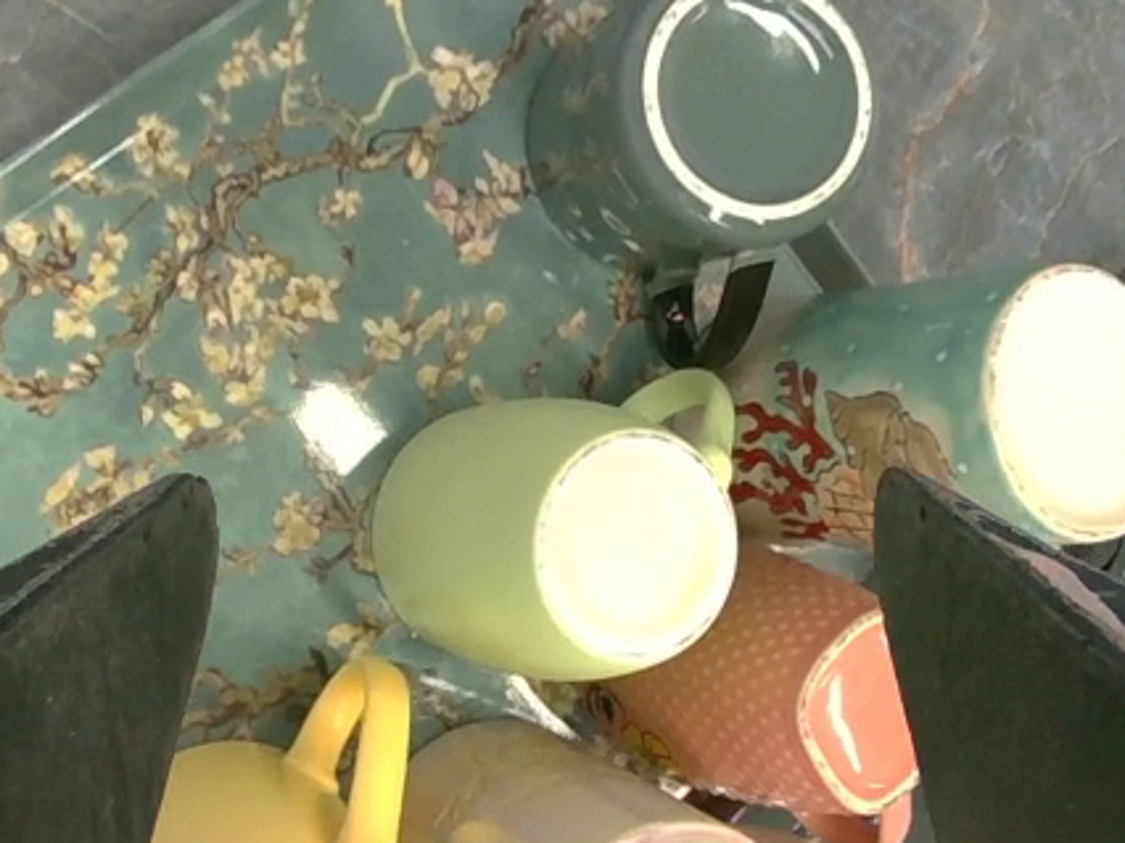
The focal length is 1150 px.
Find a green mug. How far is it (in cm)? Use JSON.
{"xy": [555, 532], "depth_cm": 27.2}
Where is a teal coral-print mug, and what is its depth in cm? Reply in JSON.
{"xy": [991, 381], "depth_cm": 28.8}
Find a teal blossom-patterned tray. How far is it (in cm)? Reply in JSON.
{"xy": [260, 270], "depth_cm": 35.3}
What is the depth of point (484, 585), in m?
0.283
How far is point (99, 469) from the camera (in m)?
0.328
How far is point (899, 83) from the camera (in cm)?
47.4
